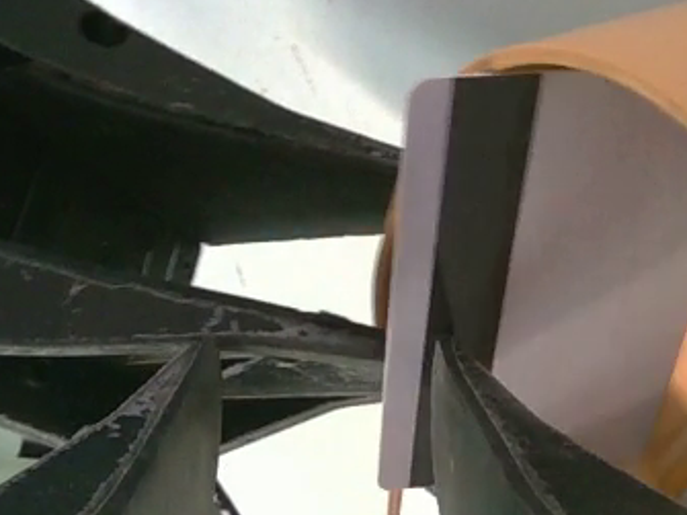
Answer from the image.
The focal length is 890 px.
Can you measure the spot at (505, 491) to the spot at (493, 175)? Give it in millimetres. 53
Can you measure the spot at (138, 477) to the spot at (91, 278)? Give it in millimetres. 69
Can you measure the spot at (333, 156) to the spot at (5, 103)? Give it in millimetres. 66
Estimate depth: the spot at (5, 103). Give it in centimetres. 17.3
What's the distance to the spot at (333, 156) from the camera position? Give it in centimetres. 16.5
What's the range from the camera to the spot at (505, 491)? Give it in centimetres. 8.6
